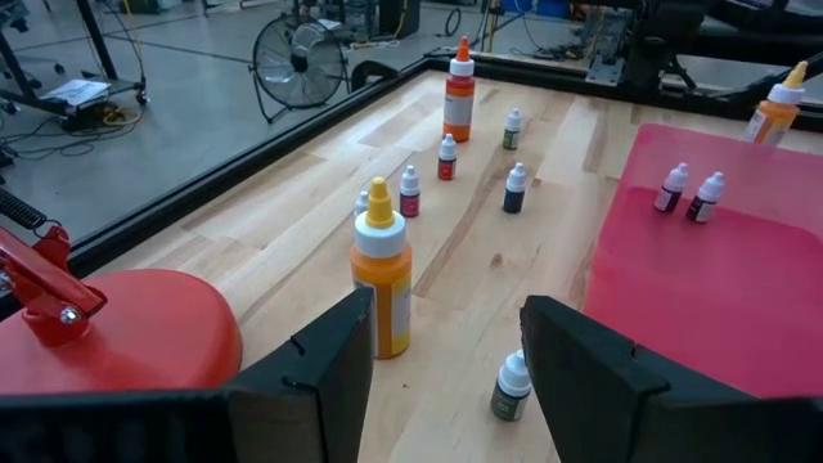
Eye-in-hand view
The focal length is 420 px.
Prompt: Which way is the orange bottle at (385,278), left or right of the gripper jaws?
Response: left

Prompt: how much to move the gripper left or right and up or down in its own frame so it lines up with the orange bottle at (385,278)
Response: 2.7 cm to the left, 4.5 cm down

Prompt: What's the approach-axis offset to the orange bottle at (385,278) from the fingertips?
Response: 11.0 cm

